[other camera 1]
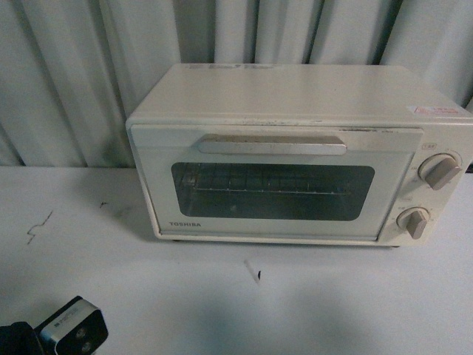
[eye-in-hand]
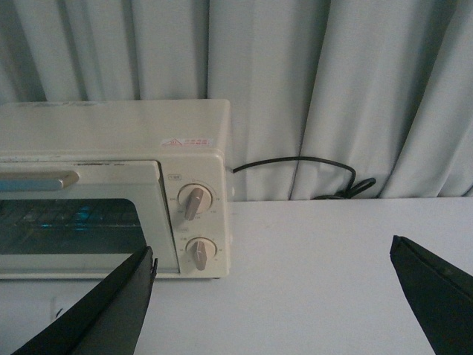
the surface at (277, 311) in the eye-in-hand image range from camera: 14.1 in
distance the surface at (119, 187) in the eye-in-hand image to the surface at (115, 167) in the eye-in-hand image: 0.8 in
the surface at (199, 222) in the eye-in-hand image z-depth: 12.9 in
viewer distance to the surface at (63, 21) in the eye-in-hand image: 16.1 in
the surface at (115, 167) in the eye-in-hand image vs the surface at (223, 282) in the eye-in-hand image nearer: the surface at (115, 167) in the eye-in-hand image
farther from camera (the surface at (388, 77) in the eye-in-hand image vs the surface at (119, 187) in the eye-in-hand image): the surface at (388, 77) in the eye-in-hand image
